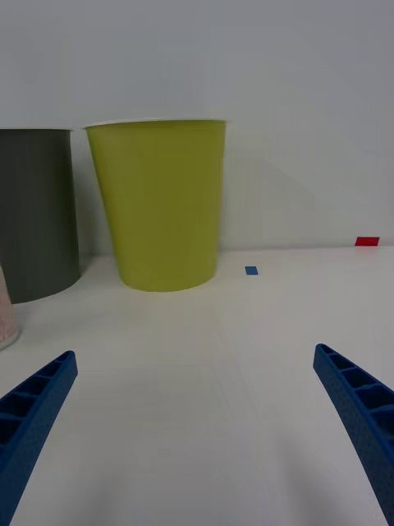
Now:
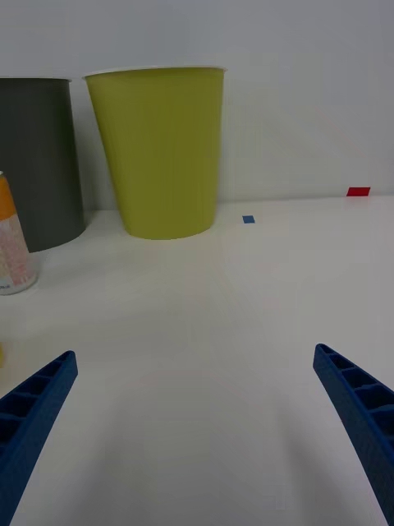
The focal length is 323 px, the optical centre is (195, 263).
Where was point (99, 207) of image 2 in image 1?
[98, 254]
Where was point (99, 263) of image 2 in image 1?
[90, 318]
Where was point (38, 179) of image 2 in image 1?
[32, 228]
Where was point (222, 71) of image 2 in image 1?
[224, 123]
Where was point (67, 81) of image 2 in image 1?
[68, 131]
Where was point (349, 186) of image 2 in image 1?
[357, 235]
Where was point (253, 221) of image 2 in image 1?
[256, 272]
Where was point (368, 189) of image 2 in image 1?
[377, 239]
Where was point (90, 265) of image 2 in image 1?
[80, 320]
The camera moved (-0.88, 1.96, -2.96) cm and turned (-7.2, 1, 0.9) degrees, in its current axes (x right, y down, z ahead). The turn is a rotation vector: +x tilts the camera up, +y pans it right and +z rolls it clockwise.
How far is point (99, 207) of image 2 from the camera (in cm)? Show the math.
Same point in image 1: (98, 254)
Lens distortion: small
With the camera's turn undone = (98, 254) rotated by (7.2, -1, -0.9) degrees = (90, 214)
Parallax in x = 90 − 99 = -9 px, too small to triangulate
Estimated depth ≈ 65.9 cm
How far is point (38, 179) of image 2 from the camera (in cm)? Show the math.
Same point in image 1: (32, 228)
Lens distortion: small
With the camera's turn undone = (32, 228) rotated by (7.2, -1, -0.9) degrees = (20, 188)
Parallax in x = 20 − 38 = -18 px
Pixels from centre = 20 − 195 = -175 px
Depth = (focal length × move right − pixels from centre × move ahead) / parallax = (323 × (-0.88) − (-175) × (-2.96)) / (-18) = (-284.24 − 518) / (-18) = -802.24 / (-18) = 44.6 cm
